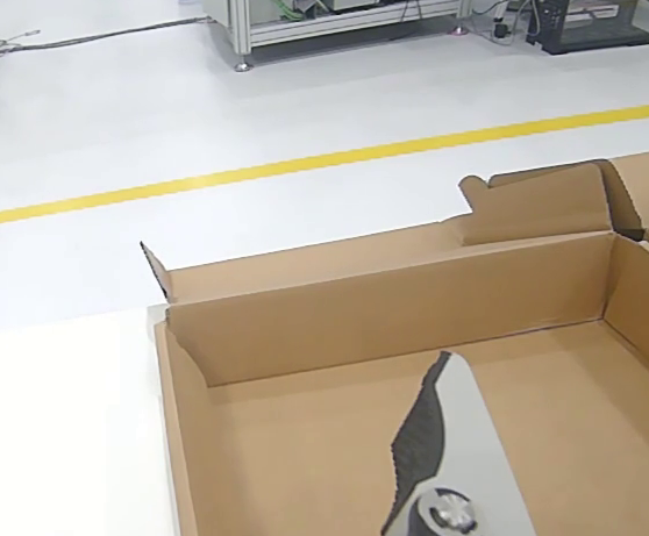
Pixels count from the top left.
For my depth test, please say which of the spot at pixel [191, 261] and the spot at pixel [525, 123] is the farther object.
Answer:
The spot at pixel [525, 123]
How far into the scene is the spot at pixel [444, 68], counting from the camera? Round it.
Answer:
294 centimetres
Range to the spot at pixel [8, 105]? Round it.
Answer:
281 centimetres
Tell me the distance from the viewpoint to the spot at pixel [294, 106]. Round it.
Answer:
262 centimetres
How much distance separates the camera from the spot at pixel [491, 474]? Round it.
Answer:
10 centimetres
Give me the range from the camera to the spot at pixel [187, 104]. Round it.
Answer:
269 centimetres
